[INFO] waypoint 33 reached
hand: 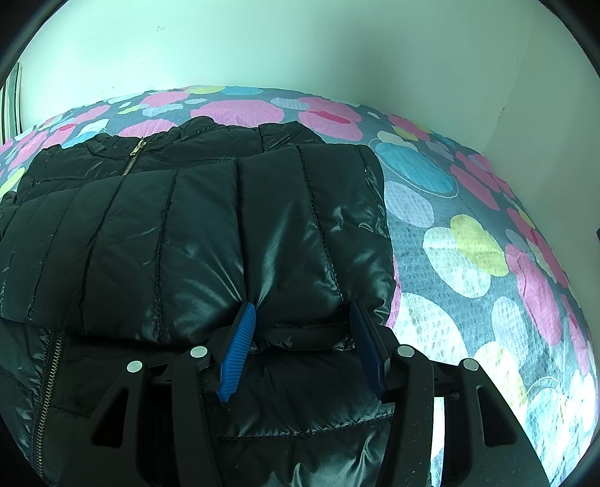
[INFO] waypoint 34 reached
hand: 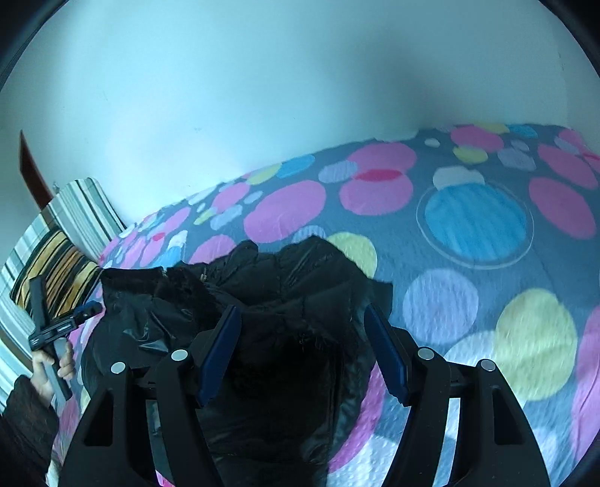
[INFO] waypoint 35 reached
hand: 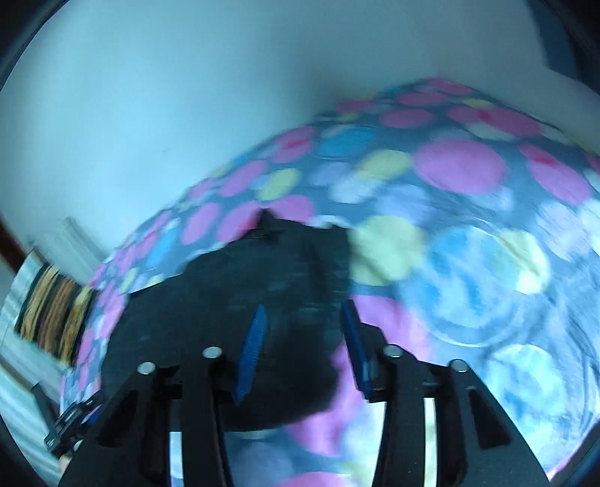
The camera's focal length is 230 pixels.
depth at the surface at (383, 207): 296 mm
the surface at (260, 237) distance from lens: 279 mm
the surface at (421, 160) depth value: 321 mm
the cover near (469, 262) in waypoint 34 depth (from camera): 189 mm
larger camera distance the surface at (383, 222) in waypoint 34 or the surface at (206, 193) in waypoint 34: the surface at (206, 193) in waypoint 34
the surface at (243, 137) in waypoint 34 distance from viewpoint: 545 mm
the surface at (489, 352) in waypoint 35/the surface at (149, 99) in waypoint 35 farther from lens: the surface at (149, 99) in waypoint 35
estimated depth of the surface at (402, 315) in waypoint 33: 142 mm
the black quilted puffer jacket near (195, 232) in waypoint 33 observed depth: 122 mm
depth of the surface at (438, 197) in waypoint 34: 269 mm
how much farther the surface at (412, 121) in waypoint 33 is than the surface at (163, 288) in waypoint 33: 449 mm
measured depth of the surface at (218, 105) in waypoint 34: 487 mm
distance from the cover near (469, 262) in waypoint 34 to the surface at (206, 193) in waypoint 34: 686 mm
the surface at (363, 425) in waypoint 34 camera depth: 135 mm
